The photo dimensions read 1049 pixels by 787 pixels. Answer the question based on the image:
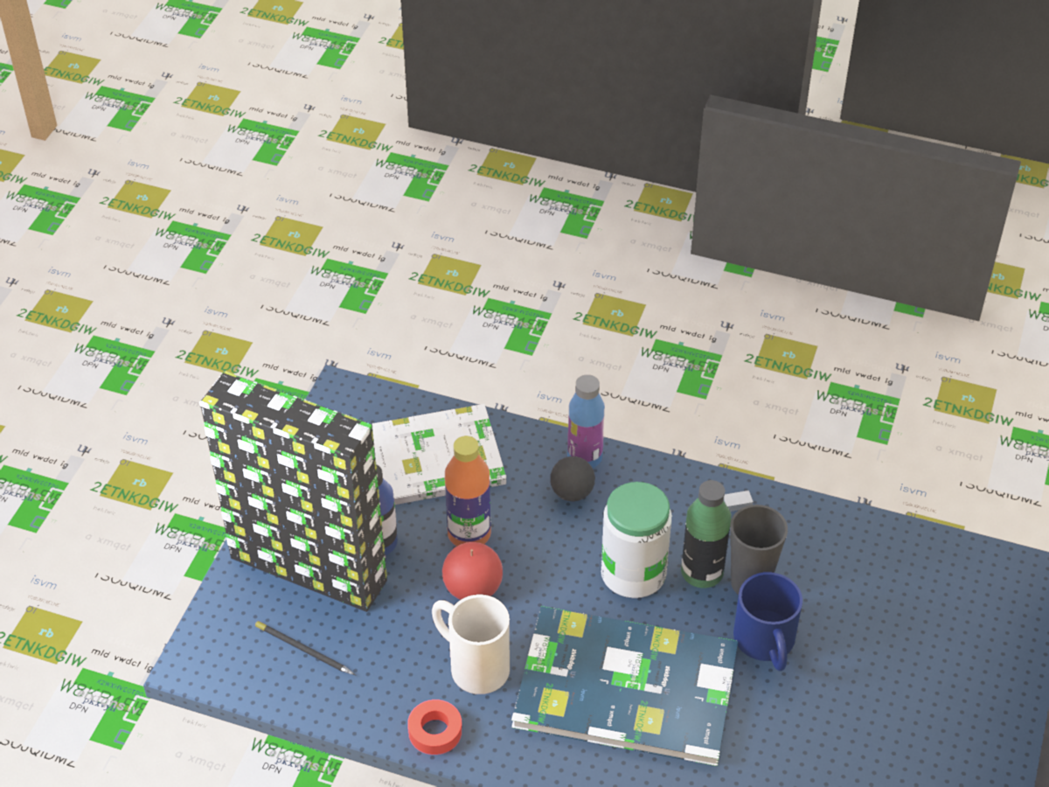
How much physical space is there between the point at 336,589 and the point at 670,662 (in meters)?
0.41

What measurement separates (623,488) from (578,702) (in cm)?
25.5

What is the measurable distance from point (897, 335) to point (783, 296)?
8.85 inches

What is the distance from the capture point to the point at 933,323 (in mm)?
3434

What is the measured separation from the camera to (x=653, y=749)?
2.08 metres

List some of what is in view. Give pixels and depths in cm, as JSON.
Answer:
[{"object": "cup", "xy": [755, 542], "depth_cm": 222.3}, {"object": "ball", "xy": [573, 478], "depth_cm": 228.8}]

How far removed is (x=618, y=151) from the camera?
3.66m

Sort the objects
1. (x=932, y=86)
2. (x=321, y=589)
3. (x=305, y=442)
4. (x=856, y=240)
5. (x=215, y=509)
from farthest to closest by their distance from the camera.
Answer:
(x=932, y=86)
(x=856, y=240)
(x=215, y=509)
(x=321, y=589)
(x=305, y=442)

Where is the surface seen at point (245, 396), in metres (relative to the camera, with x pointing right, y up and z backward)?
(-0.312, -0.003, -2.057)

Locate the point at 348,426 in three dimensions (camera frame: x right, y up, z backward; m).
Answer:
(-0.194, -0.036, -2.027)

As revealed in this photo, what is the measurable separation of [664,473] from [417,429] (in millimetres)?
325

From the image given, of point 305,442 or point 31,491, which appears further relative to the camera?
point 31,491

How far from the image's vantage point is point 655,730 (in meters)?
2.09

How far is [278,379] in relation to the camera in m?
3.34

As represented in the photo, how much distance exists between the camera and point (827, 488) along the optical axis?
10.403ft

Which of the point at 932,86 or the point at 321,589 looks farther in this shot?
the point at 932,86

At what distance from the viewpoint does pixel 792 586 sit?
2153mm

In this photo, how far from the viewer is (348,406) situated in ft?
7.99
